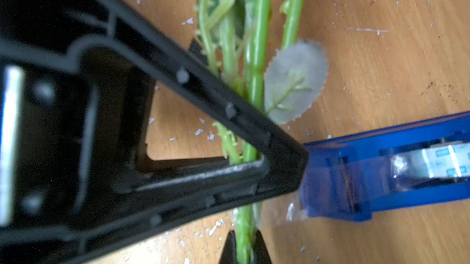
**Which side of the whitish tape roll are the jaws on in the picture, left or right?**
left

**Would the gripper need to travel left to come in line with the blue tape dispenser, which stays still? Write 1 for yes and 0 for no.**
0

